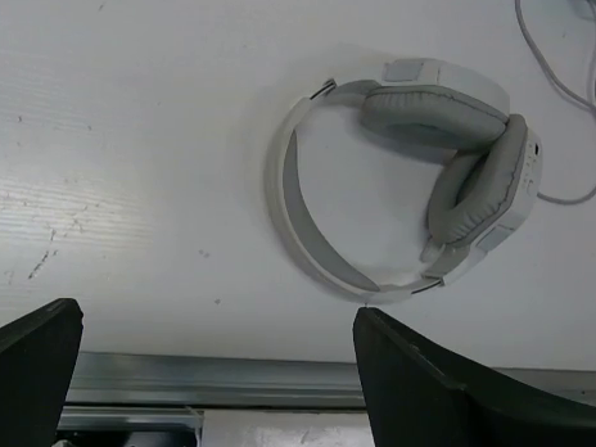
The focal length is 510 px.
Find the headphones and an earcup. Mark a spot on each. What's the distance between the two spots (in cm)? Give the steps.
Headphones: at (433, 103), depth ≈ 37.7 cm
Earcup: at (473, 193), depth ≈ 40.8 cm
Offset across the image ≈ 7.8 cm
Depth offset = 40.8 − 37.7 = 3.1 cm
Total distance = √(offset across the image² + depth offset²) = √(7.8² + 3.1²) = 8.4 cm
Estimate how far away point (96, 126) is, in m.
0.392
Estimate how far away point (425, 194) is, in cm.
46.5
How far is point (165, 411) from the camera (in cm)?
40.1
